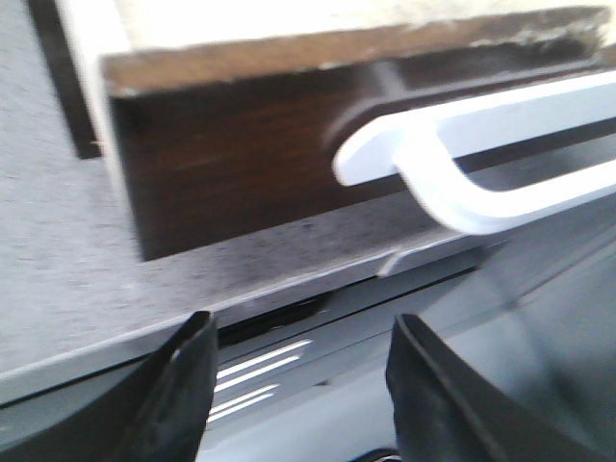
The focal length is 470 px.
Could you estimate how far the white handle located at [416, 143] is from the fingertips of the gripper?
0.061 meters
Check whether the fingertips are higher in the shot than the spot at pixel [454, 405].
yes
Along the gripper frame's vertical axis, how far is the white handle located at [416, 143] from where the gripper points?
up: 0.044 meters
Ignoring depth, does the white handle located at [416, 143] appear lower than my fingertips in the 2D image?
no
